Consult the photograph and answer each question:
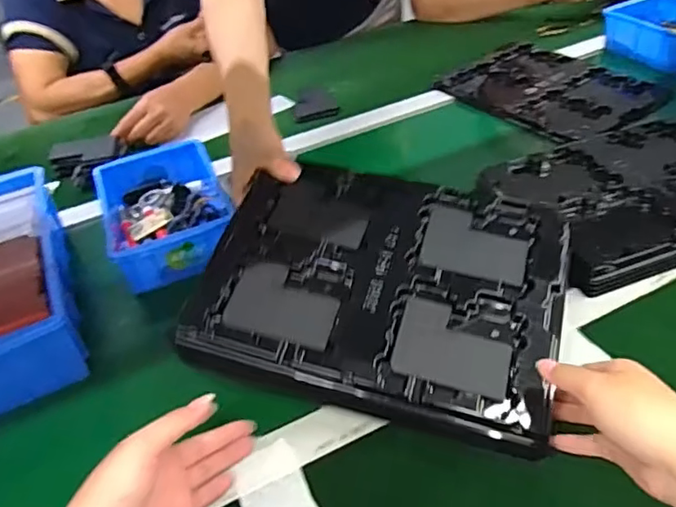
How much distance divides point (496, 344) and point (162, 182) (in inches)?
18.91

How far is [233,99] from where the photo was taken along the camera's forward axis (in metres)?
0.626

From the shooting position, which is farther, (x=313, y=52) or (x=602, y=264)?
(x=313, y=52)

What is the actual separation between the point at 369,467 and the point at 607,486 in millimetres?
171

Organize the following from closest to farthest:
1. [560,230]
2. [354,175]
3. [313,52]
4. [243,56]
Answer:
1. [560,230]
2. [354,175]
3. [243,56]
4. [313,52]

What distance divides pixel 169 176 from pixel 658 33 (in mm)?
770

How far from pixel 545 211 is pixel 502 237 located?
1.78 inches

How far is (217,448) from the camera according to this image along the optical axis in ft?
1.469

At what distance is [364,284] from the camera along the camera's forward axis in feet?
1.572

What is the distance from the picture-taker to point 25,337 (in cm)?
48.6

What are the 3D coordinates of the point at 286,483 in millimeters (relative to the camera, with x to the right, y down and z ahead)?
(-38, 174, 436)

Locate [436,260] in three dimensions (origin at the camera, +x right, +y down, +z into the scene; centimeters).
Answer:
(8.4, 0.6, 49.1)

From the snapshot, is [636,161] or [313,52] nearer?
[636,161]

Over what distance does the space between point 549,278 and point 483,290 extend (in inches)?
2.19

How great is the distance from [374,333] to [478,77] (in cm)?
61.8

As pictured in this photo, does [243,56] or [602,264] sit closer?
[602,264]

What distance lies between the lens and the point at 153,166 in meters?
0.752

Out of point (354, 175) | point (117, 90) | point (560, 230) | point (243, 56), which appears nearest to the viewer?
point (560, 230)

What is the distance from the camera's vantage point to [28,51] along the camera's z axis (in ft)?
3.352

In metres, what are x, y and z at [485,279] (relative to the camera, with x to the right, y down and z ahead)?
(0.122, 0.022, 0.477)

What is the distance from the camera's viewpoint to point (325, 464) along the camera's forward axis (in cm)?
44.6

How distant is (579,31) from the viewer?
102.7cm

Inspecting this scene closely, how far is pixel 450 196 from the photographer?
0.532 meters
